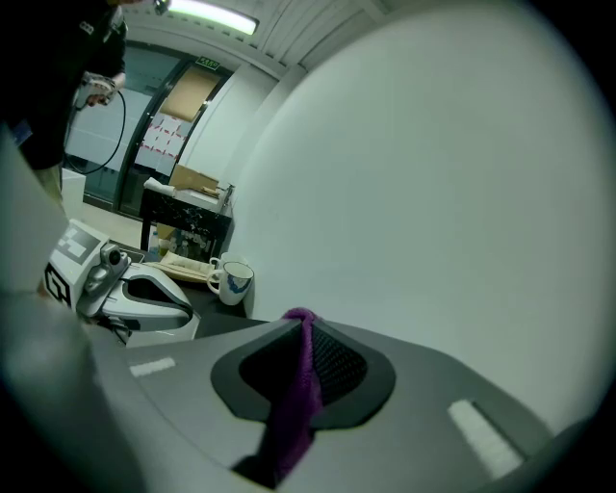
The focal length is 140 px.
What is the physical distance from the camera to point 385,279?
4.77 inches

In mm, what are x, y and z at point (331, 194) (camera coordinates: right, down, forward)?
(33, -78, 209)

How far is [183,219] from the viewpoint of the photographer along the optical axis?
23.81 inches

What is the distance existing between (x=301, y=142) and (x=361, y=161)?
278mm

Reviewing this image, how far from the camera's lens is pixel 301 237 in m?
0.237

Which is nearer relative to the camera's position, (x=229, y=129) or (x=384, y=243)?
(x=384, y=243)

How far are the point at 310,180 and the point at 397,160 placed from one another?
0.165 m

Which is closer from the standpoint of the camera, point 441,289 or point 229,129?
point 441,289

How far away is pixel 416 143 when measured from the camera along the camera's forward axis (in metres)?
0.120

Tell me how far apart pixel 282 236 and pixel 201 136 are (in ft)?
7.163

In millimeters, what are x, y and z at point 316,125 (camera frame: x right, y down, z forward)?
(18, -337, 332)

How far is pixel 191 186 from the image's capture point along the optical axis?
4.491 feet

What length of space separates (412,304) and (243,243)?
1.766 ft

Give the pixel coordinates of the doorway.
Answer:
(207,64)

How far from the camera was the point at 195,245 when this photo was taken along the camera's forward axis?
1.097 metres

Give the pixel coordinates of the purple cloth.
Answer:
[294, 408]

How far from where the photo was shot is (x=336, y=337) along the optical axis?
0.078 meters

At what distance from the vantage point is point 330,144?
248 millimetres

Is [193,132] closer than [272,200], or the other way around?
[272,200]
